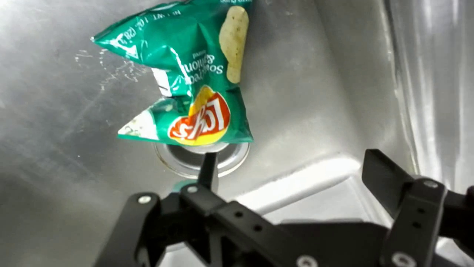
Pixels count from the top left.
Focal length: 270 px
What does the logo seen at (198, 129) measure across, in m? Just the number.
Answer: 0.050
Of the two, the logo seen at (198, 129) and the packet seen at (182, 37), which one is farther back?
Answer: logo
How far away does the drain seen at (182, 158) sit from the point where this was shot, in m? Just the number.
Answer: 0.355
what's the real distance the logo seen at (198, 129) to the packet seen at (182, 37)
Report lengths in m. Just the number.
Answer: 0.072
